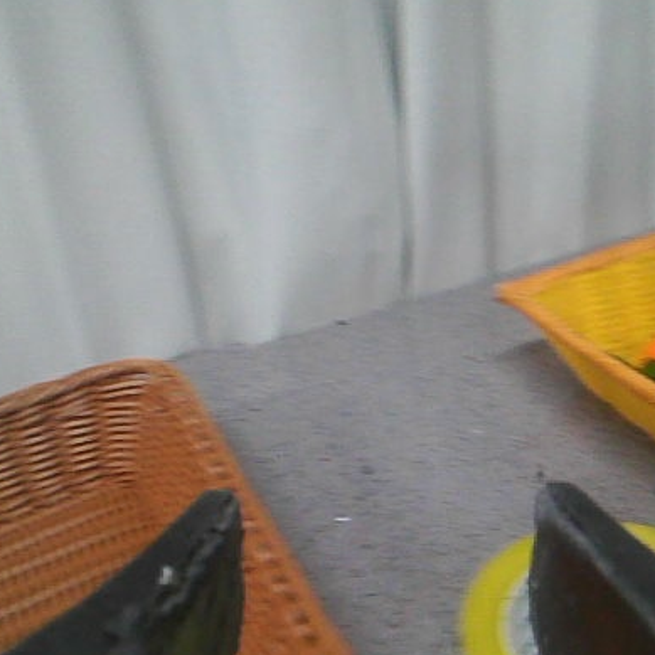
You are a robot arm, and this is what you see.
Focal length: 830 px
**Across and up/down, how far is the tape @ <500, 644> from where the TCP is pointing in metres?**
0.046m to the right and 0.133m down, then it's aligned.

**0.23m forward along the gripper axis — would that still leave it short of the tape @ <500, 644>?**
no

